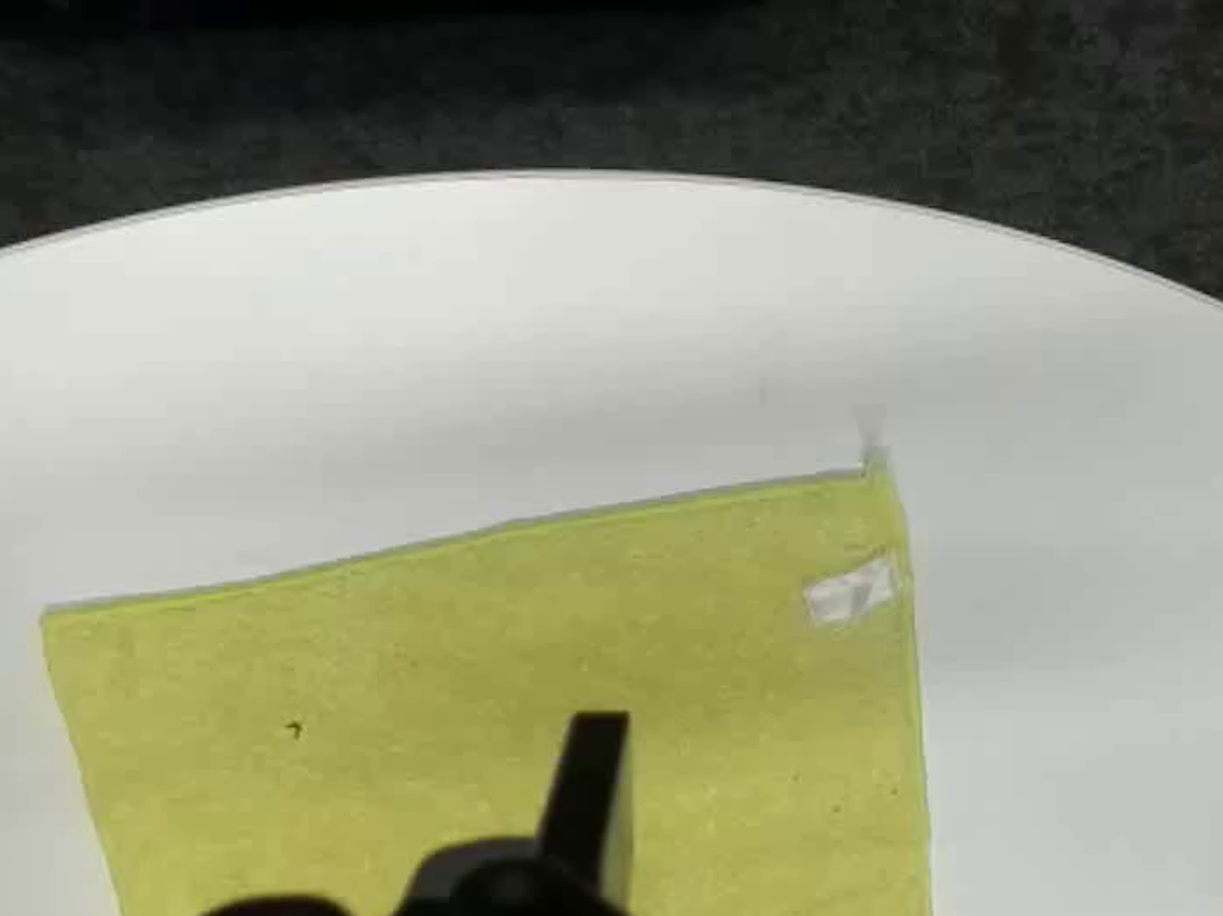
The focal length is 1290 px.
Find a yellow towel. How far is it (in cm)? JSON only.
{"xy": [319, 710], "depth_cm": 48.5}
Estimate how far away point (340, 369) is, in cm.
44.9
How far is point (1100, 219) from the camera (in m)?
1.26
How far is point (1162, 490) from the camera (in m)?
0.51
